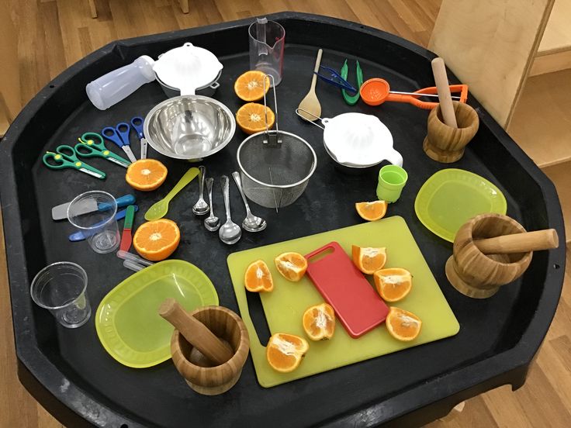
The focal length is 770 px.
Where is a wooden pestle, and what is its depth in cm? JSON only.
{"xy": [519, 243], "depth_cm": 122.0}
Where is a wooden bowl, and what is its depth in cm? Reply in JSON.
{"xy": [217, 372], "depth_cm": 113.3}
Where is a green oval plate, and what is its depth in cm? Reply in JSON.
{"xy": [140, 311], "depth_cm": 127.9}
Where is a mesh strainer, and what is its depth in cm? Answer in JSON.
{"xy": [275, 164], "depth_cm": 143.0}
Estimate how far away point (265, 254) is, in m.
1.349
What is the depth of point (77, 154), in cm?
146.4
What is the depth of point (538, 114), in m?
1.699
